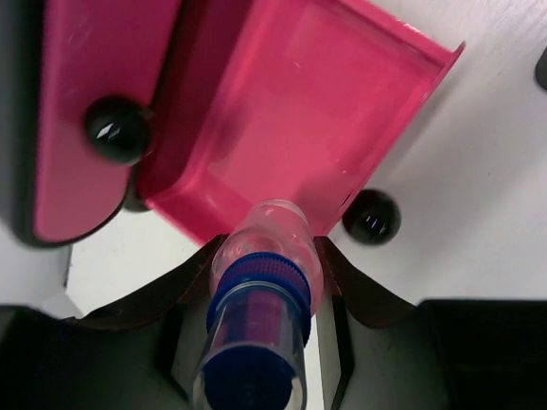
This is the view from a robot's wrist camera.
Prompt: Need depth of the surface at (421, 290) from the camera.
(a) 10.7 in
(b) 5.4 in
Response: a

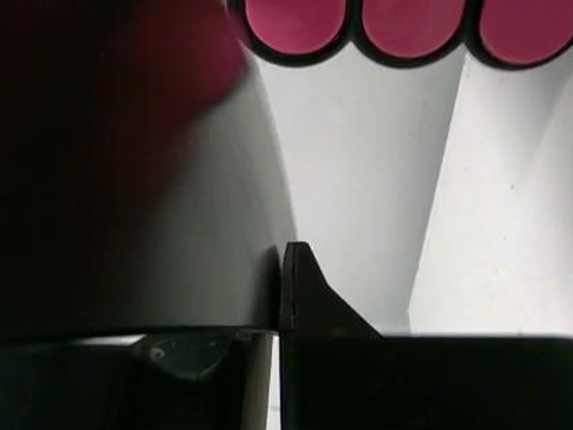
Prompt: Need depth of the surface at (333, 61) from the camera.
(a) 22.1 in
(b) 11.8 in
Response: a

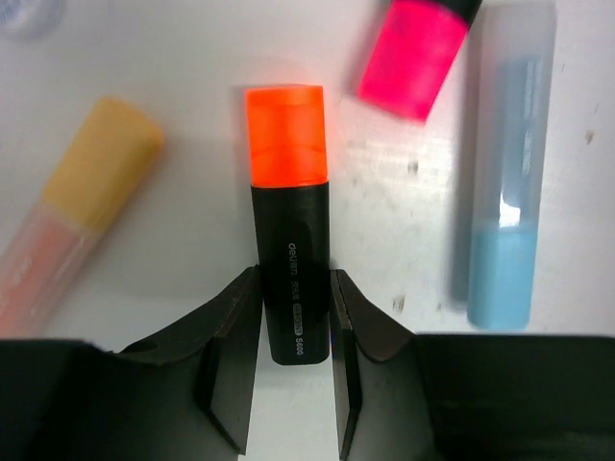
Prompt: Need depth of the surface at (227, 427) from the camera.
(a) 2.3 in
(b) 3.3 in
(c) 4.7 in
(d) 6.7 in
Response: b

